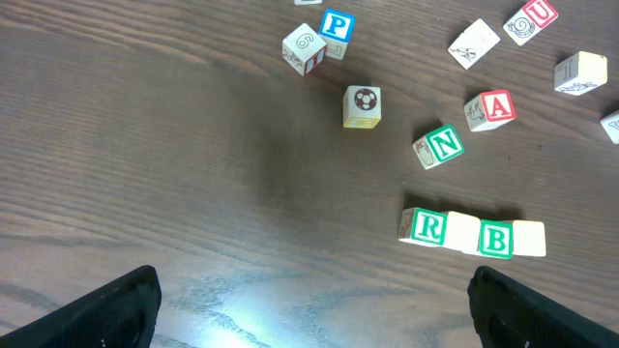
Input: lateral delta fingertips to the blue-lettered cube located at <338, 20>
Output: It comes to 0.026 m to the right.
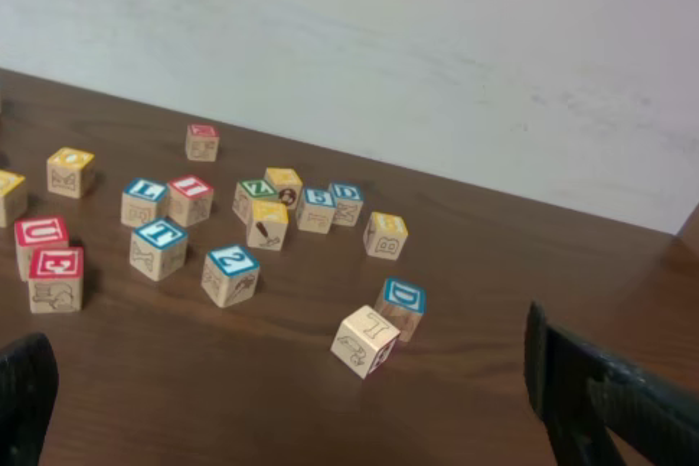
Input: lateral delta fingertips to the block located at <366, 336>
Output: It comes to 0.051 m to the right.
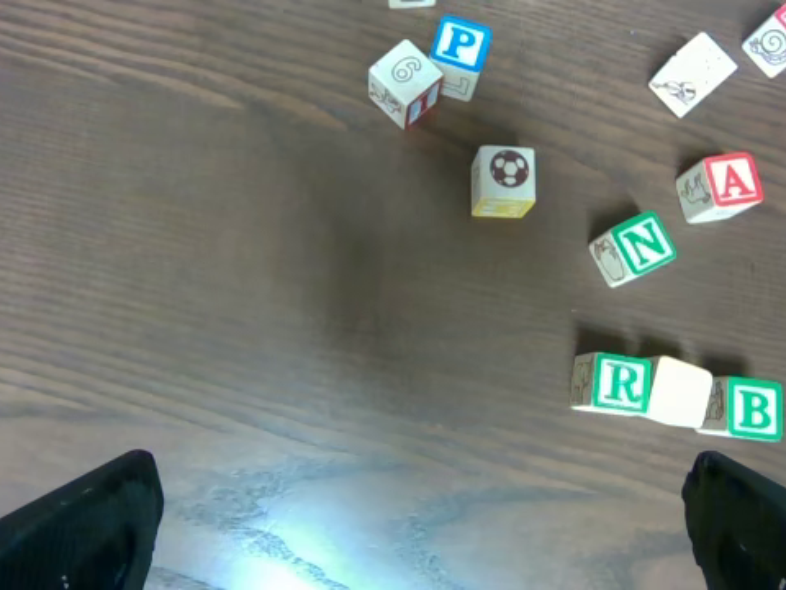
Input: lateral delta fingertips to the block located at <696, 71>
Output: It comes to 0.162 m to the right.
